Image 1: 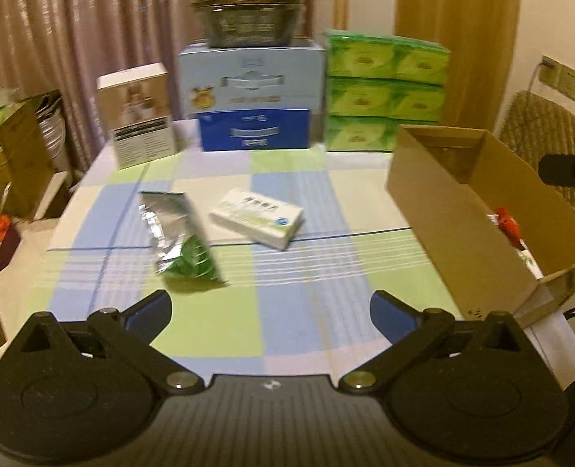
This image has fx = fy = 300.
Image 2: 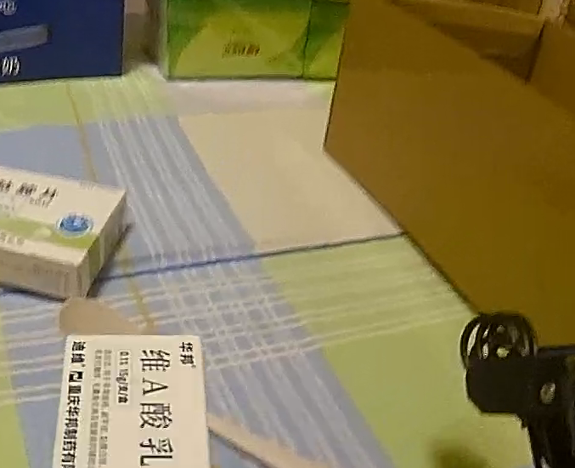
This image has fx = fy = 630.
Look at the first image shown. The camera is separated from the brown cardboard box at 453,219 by 13.6 inches.
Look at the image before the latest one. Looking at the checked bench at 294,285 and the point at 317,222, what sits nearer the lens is the checked bench at 294,285.
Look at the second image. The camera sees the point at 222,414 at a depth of 10.3 inches.
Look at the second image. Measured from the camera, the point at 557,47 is 19.8 inches away.
